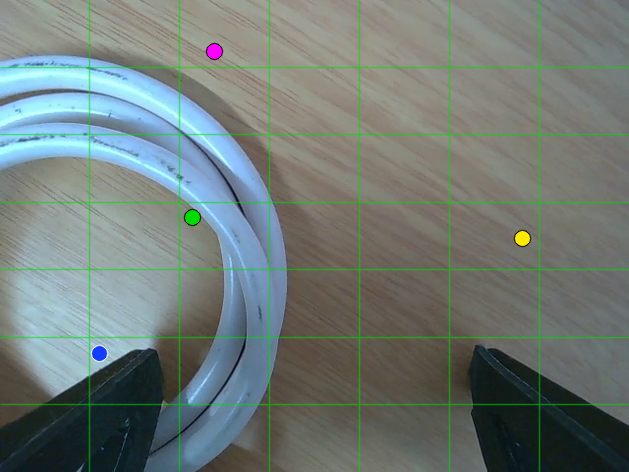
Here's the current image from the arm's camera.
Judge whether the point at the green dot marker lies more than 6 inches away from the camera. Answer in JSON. {"estimate": false}
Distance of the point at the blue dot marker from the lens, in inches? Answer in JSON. {"estimate_in": 3.9}
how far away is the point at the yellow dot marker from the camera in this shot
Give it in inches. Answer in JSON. {"estimate_in": 3.7}
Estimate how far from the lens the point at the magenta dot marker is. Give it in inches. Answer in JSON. {"estimate_in": 3.6}
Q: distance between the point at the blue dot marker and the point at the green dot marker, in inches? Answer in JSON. {"estimate_in": 1.7}
